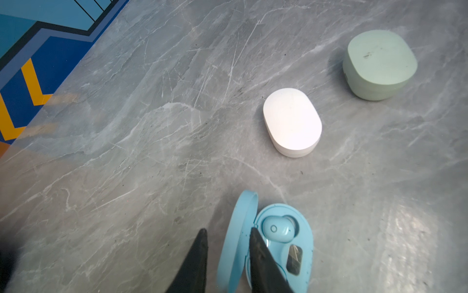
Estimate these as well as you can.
displacement to the pale blue charging case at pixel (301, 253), fingertip origin, gripper axes
A: right: 48 mm / down: 18 mm / forward: 2 mm
B: left: 48 mm / down: 18 mm / forward: 2 mm
A
What distance lies between the pale blue earbud and the tips of the gripper?
A: 39 mm
B: 24 mm
A
